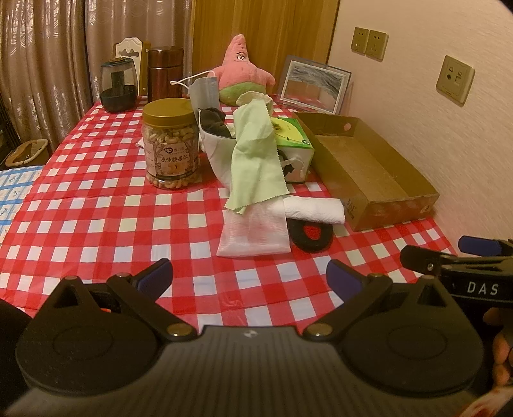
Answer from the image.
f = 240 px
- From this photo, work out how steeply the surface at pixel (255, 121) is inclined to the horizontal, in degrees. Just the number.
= 49
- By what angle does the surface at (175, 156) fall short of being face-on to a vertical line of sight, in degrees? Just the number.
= 90
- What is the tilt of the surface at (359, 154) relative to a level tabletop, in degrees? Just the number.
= 1
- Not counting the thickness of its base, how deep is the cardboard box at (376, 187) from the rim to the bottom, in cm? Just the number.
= 6.6
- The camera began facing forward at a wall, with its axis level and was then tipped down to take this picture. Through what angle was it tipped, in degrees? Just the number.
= 44
